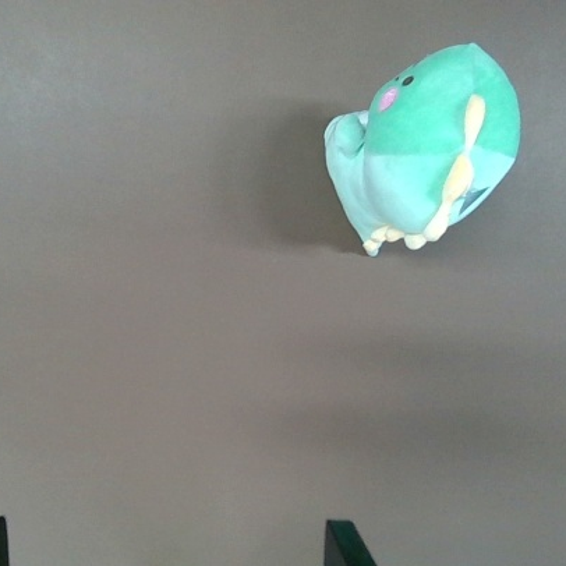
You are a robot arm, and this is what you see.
**Question:** Depth reading at the plush toy, in inches? Round it. Leave out the unit.
**Answer:** 15

**Question:** How long is the plush toy, as best you can tell, in inches? Round it. Leave out the unit.
**Answer:** 7

**Question:** Width of the plush toy please. (in inches) Round it. Leave out the unit.
**Answer:** 4

